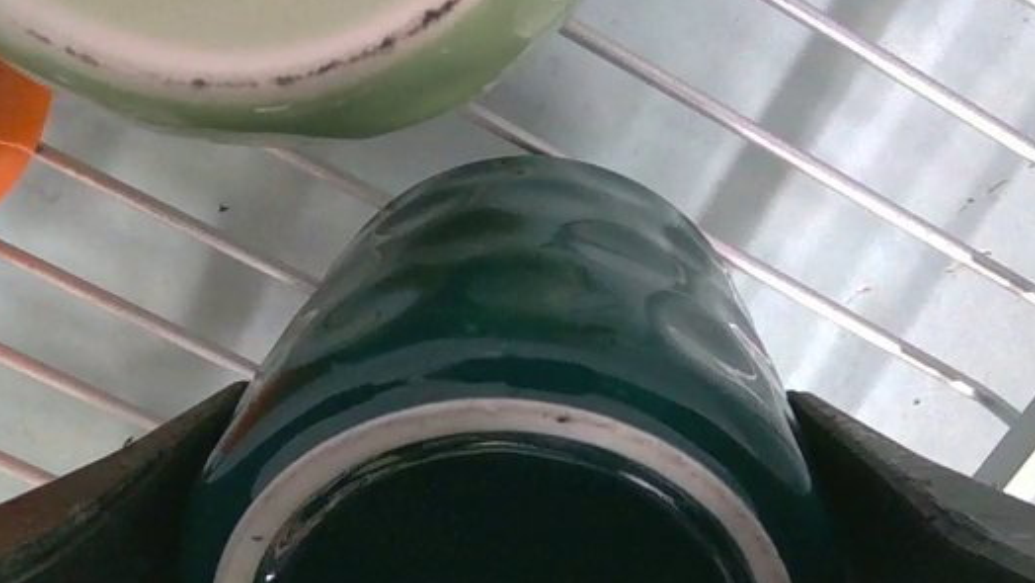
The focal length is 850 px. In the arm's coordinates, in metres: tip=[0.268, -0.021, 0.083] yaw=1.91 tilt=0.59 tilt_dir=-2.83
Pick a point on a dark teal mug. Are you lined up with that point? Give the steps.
Dark teal mug: pixel (512, 568)
Where the gripper would land: (528, 410)
Gap right in the image ≈ -0.003 m
Gap up in the image ≈ 0.004 m
Image right, in the arm's axes = (cos(yaw), sin(yaw)) = (cos(1.91), sin(1.91)) = (-0.333, 0.943)
Image up, in the arm's axes = (-sin(yaw), cos(yaw)) = (-0.943, -0.333)
Move = gap right × image right + gap up × image up = -0.003 × (-0.333, 0.943) + 0.004 × (-0.943, -0.333) = (-0.003, -0.004) m
Target = tip + move = (0.268, -0.021) + (-0.003, -0.004) = (0.265, -0.025) m
Distance to move = √((-0.003)² + (-0.004)²) = 0.005 m
Lined up (within 0.02 m)? 0.005 < 0.02, so yes
